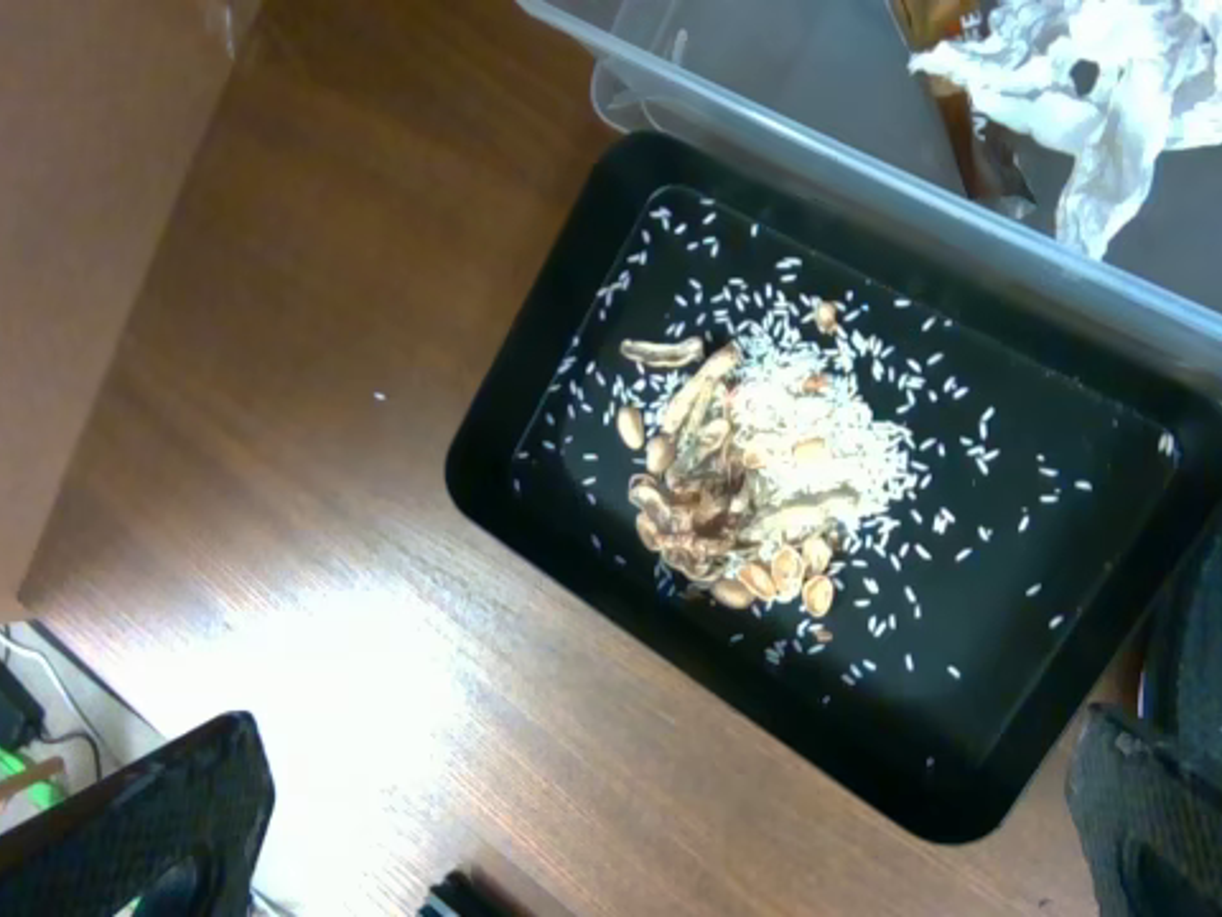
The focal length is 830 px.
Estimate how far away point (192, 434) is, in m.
0.49
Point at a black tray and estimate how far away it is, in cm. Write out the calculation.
Pixel: (933, 737)
Opposite edges: (514, 328), (1116, 645)
Apparent size = sqrt((1116 - 514)**2 + (645 - 328)**2) = 680 px
True size ~ 28.1 cm
Distance = focal length * true size / apparent size = 830 * 28.1 / 680 = 34.3 cm
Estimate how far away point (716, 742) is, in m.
0.37
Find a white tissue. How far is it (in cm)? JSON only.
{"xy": [1210, 64], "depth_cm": 27.8}
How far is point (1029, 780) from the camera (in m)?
0.30
